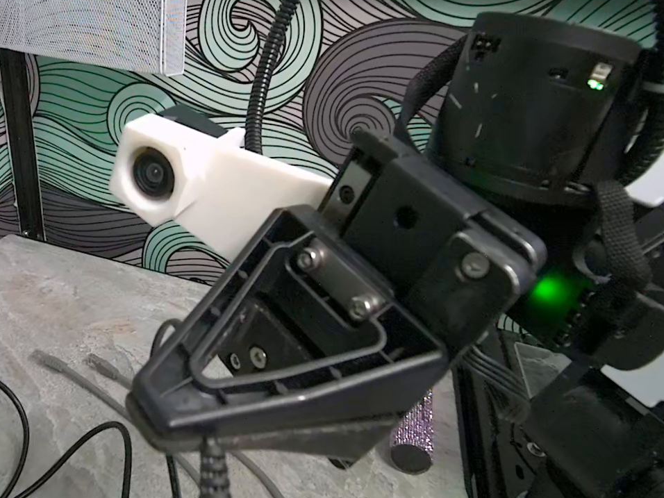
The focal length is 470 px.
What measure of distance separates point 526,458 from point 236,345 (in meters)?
0.441

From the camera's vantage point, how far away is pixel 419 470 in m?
0.465

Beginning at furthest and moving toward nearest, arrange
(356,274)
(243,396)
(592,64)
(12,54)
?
(12,54) > (592,64) > (356,274) > (243,396)

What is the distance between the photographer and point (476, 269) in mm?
135

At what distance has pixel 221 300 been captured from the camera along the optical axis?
0.124 m

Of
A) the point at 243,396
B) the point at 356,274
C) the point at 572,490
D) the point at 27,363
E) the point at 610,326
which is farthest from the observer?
the point at 27,363

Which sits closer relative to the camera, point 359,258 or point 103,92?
point 359,258

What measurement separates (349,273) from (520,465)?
42.8cm

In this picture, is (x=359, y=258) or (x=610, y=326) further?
(x=610, y=326)

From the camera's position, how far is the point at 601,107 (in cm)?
17.0

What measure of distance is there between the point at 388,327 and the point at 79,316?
54.2 centimetres

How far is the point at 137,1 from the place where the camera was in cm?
53.0

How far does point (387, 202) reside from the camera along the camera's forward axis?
0.150m

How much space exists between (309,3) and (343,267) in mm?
547

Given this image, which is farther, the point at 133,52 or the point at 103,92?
the point at 103,92

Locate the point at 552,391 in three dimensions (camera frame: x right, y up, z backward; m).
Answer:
(0.147, -0.095, -0.383)

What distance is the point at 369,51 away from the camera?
0.622m

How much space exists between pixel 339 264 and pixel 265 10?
560mm

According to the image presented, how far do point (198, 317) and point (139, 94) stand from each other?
65.3 centimetres

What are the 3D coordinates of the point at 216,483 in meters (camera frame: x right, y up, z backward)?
(-0.024, -0.046, -0.094)

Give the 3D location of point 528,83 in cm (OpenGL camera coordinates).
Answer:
(5.9, 4.9, -17.3)

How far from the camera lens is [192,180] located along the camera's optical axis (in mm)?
174

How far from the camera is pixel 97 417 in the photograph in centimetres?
42.5
